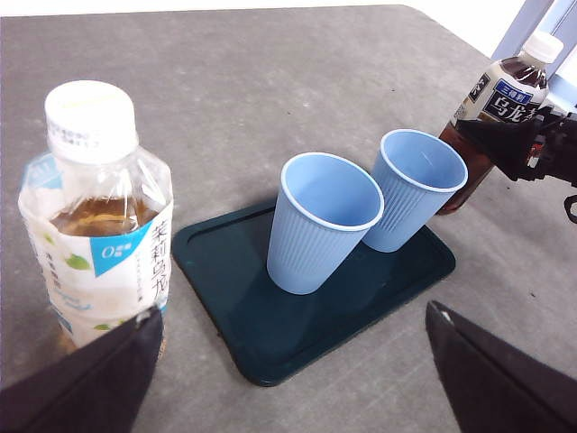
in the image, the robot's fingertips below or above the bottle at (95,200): below
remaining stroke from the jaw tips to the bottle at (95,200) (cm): 5.3
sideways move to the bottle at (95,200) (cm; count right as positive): -8.2
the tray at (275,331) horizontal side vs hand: left
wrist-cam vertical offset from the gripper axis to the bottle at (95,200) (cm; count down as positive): -1.9
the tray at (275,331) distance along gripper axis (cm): 18.3
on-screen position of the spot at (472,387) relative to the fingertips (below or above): below
